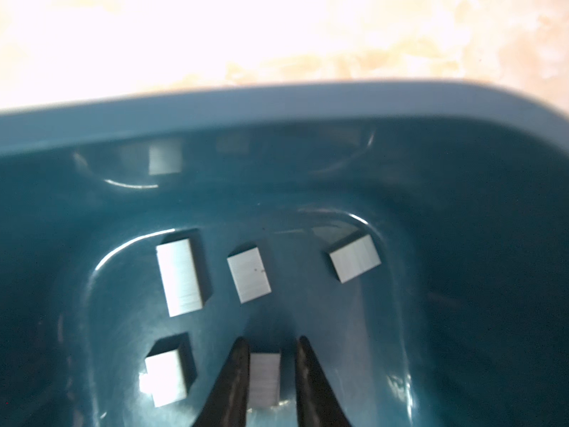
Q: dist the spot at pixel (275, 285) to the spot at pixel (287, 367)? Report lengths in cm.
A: 3.2
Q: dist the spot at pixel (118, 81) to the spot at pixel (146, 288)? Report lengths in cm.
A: 7.8
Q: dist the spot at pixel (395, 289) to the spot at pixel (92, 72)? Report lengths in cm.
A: 14.7
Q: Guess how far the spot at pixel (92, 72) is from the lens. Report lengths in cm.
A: 9.0
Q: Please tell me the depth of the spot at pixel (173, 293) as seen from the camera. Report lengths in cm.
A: 8.7
